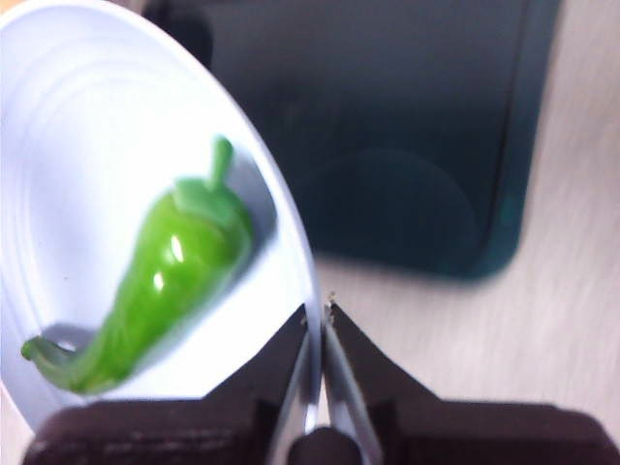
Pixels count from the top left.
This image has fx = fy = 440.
| camera depth of the plate at x=68, y=145 | 0.176m |
| viewer distance to the pepper at x=166, y=272 | 0.152m |
| the spot at pixel x=424, y=188 vs the spot at pixel x=65, y=49 closest | the spot at pixel x=65, y=49 |
